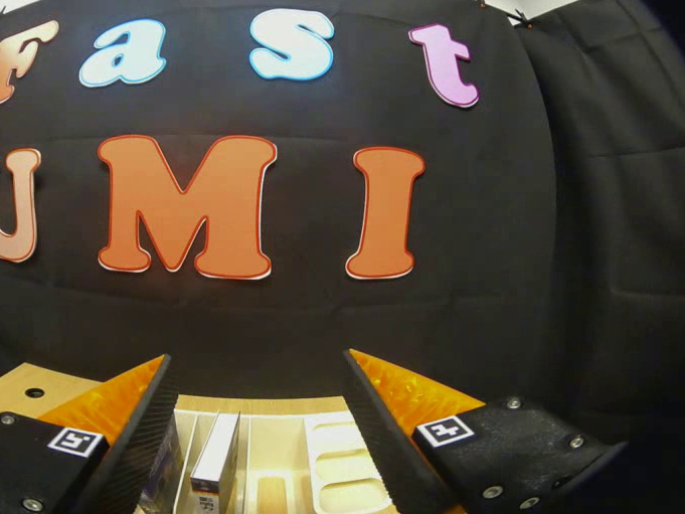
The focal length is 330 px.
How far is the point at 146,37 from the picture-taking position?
17.85 inches

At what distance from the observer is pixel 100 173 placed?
1.613ft

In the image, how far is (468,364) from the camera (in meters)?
0.839

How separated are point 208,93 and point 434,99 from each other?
49.6 centimetres

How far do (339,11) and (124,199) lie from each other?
0.687 m

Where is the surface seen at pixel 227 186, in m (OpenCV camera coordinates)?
(-0.211, -0.149, 0.561)

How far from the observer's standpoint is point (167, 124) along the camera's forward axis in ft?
1.670

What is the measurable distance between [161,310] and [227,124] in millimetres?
462

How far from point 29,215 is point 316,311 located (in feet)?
2.276

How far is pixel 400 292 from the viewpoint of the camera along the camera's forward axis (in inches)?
28.33

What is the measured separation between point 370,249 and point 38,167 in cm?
76.4

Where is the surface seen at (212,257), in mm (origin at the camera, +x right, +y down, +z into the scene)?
(-249, 3, 589)

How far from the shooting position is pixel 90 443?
0.054 metres

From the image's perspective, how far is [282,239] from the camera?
0.618m

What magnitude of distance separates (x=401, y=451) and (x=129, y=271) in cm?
65.8

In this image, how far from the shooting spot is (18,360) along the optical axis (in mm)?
520

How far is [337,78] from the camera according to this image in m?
0.576

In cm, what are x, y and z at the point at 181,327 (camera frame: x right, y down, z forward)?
(-33.5, 18.2, 62.2)

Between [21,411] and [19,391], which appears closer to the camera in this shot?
[21,411]

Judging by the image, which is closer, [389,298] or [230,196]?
[230,196]

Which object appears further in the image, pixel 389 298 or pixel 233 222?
pixel 389 298
